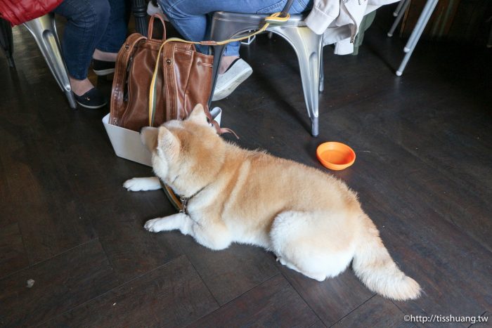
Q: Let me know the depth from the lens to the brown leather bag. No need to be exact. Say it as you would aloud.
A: One hundred twenty-eight centimetres.
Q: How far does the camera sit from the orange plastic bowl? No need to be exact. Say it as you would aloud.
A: One hundred fifty-three centimetres.
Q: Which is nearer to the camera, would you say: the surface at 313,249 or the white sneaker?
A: The surface at 313,249.
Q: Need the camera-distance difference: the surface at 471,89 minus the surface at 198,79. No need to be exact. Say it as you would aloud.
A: Fifty-eight centimetres.
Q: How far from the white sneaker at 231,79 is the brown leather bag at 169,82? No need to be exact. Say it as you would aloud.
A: Forty-six centimetres.
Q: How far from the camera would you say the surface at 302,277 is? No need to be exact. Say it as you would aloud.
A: One hundred seventeen centimetres.
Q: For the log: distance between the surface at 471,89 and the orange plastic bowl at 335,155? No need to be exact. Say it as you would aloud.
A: Seventy-nine centimetres.
